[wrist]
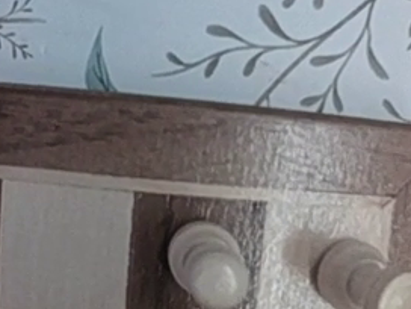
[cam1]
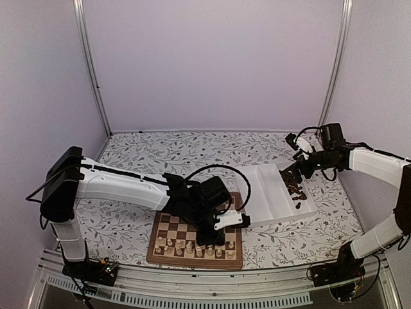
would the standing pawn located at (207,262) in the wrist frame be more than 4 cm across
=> No
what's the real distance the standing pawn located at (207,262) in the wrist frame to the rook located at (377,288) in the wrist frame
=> 3 cm
